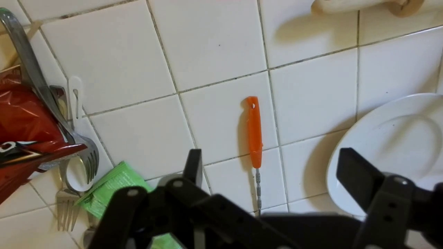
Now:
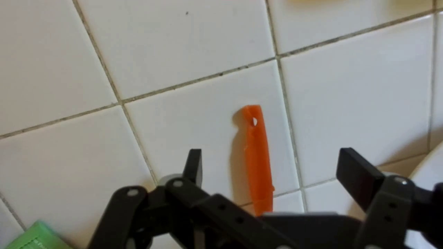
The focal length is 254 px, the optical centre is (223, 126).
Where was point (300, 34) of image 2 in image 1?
[281, 57]
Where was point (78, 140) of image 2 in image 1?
[151, 113]
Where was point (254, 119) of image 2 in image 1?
[253, 104]
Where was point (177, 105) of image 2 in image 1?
[209, 95]
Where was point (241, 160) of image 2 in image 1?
[244, 128]
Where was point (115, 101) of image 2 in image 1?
[175, 91]
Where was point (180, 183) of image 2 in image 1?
on the gripper
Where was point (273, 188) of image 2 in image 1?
[262, 145]
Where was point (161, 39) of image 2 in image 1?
[203, 59]
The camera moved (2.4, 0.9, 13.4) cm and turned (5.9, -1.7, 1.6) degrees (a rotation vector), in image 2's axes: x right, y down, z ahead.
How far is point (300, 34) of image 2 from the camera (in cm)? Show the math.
In image 1: (281, 57)
Lens distortion: small
With the camera's turn undone = (281, 57) rotated by (-5.9, 1.7, -1.6) degrees = (286, 82)
Shift in y = 82 - 34 = 48 px
Pixels from centre = 82 - 126 = -44 px
Depth = (focal length · move down - pixels from centre · move ahead) / shift = (254 · 0.9 - (-44) · 13.4) / 48 = (228.6 - (-589.6)) / 48 = 818.2 / 48 = 17.0 cm
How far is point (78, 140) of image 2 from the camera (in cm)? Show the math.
In image 1: (151, 113)
Lens distortion: small
With the camera's turn undone = (151, 113) rotated by (-5.9, 1.7, -1.6) degrees = (159, 141)
Shift in x = 159 - 78 = 81 px
Pixels from centre = 159 - 223 = -64 px
Depth = (focal length · move right - pixels from centre · move ahead) / shift = (254 · 2.4 - (-64) · 13.4) / 81 = (609.6 - (-857.6)) / 81 = 1467.2 / 81 = 18.1 cm
